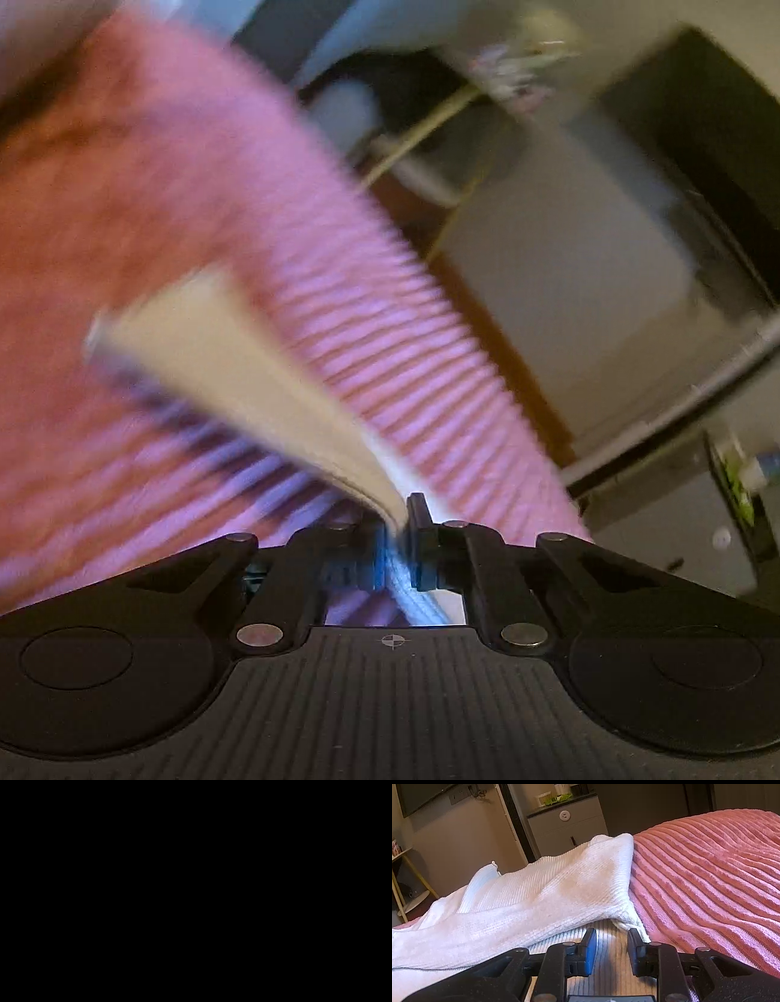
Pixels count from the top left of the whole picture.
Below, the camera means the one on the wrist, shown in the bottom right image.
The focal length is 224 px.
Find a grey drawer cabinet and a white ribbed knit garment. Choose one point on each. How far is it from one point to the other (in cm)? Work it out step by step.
Grey drawer cabinet: pixel (569, 826), depth ≈ 114.9 cm
White ribbed knit garment: pixel (554, 889), depth ≈ 24.2 cm
Difference in the image plane ≈ 34.6 cm
Depth difference = 114.9 - 24.2 = 90.7 cm
Total distance = √(difference in the image plane² + depth difference²) = √(34.6² + 90.7²) = 97.1 cm
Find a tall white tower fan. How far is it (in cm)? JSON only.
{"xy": [506, 805], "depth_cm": 118.5}
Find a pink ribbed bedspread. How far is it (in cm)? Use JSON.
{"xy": [742, 889], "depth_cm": 17.1}
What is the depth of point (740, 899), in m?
0.161
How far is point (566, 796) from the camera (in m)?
1.202
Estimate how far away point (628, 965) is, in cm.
13.6
